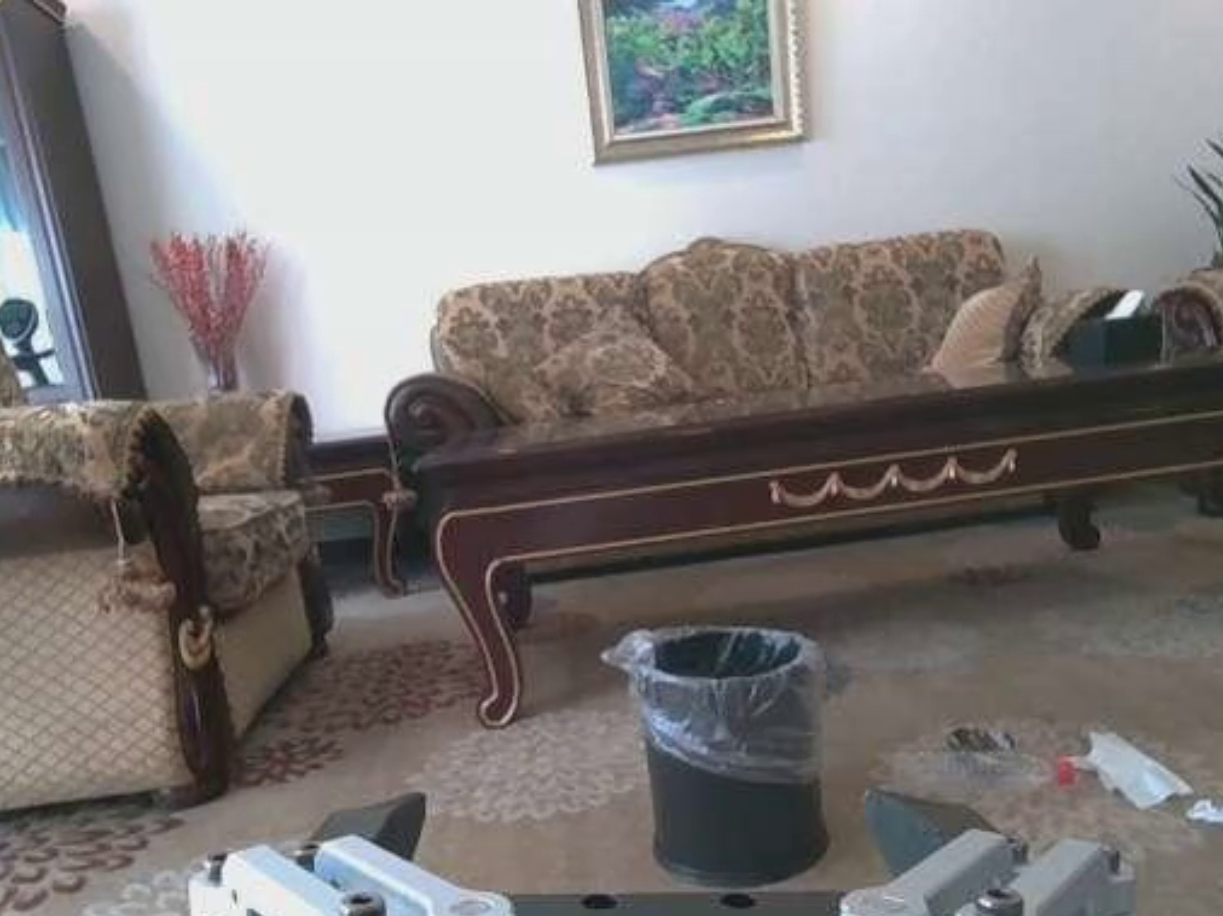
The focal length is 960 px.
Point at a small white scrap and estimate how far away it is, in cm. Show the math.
Position in the image: (1122, 767)
Edge pixels: (1090, 747), (1167, 798)
Apparent size = sqrt((1167 - 1090)**2 + (798 - 747)**2) = 92 px
Real size ~ 12.9 cm
Depth = focal length * real size / apparent size = 960 * 12.9 / 92 = 134.6 cm
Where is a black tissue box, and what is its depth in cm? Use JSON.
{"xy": [1103, 339], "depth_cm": 188.1}
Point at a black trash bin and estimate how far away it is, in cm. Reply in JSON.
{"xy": [731, 699], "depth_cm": 109.0}
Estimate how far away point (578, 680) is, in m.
2.000
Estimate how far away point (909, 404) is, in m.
1.667
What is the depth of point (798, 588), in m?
2.491
